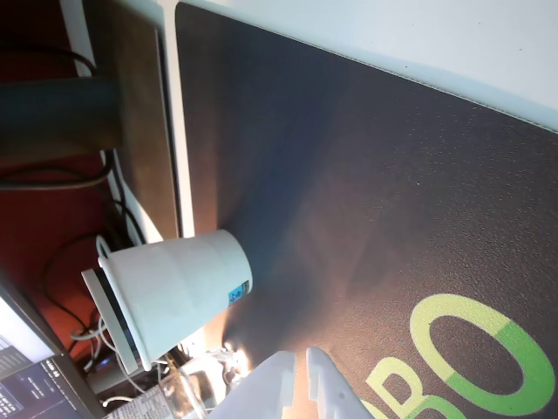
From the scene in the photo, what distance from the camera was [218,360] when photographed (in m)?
0.282
